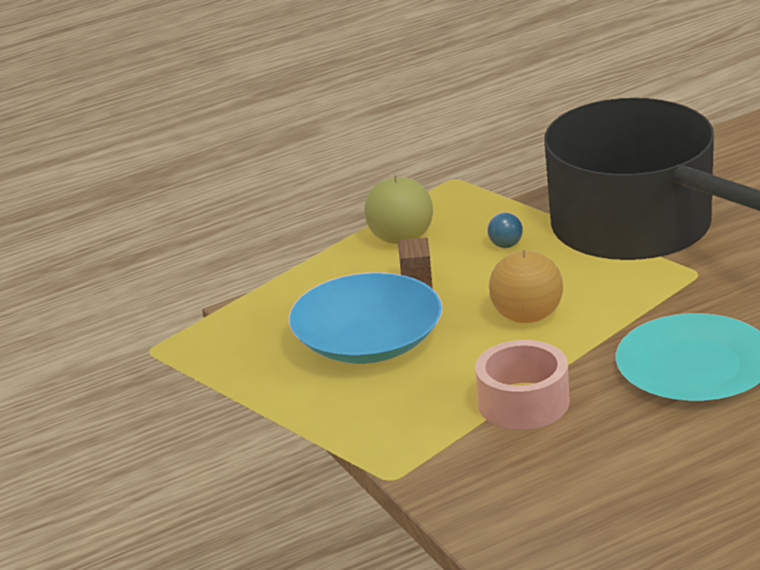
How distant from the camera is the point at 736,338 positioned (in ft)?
7.231

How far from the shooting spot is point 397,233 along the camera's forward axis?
2.422m

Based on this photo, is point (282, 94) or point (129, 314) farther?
point (282, 94)

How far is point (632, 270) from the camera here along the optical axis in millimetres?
2362

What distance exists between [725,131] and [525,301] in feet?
1.769

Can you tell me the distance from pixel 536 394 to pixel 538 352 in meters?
0.080

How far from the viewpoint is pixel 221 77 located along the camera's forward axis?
172.25 inches

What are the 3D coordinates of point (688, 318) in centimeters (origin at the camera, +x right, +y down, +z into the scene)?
(34.0, 3.7, 224.0)

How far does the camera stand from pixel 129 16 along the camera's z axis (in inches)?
185.16

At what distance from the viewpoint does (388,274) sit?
232.6cm

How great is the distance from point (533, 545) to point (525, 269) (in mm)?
399

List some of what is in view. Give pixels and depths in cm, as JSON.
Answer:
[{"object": "bowl", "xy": [366, 316], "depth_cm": 231.6}, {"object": "pot", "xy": [640, 199], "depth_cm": 233.7}]

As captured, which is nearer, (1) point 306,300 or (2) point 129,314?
(1) point 306,300

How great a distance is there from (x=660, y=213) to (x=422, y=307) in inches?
11.95

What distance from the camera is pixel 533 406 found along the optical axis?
82.48 inches

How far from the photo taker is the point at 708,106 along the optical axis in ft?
13.317

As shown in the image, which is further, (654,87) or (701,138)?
(654,87)

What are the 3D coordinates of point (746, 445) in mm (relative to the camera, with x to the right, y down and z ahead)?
(371, 162, 2054)
